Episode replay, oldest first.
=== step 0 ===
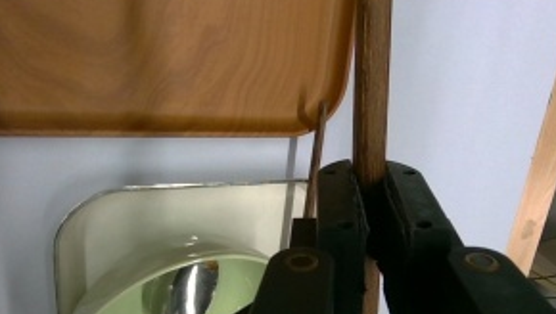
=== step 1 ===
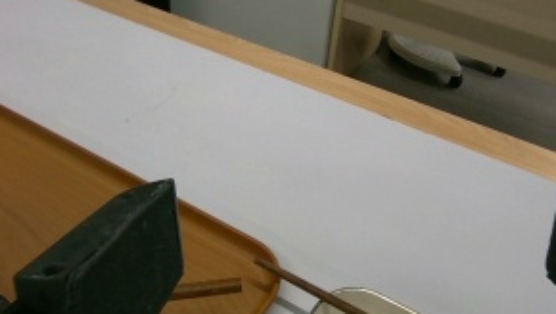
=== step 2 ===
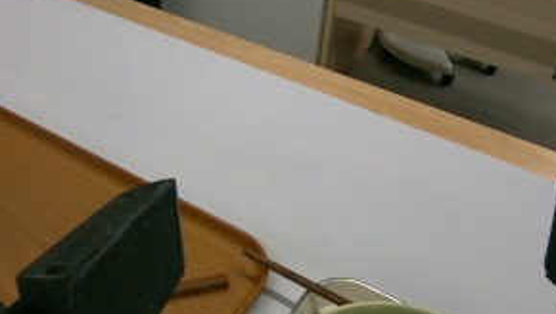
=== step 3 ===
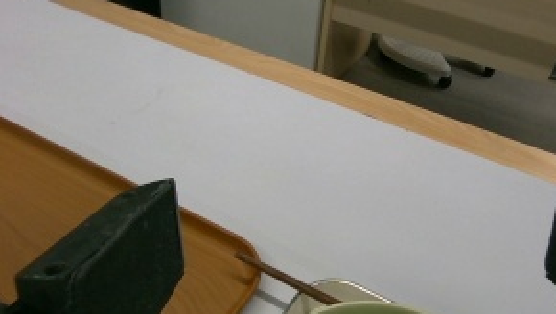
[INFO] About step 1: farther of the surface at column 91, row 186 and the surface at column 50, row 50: the surface at column 50, row 50
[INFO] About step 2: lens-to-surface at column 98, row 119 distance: 0.393 m
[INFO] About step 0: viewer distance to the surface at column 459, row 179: 0.323 m
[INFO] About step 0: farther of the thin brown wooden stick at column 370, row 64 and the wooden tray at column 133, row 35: the wooden tray
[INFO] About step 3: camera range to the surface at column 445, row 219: 0.326 m
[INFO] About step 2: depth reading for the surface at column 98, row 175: 0.330 m
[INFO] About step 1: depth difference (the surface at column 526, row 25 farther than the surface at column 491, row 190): 0.837 m
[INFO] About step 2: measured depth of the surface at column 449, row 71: 1.785 m
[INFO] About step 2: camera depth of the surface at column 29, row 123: 0.362 m
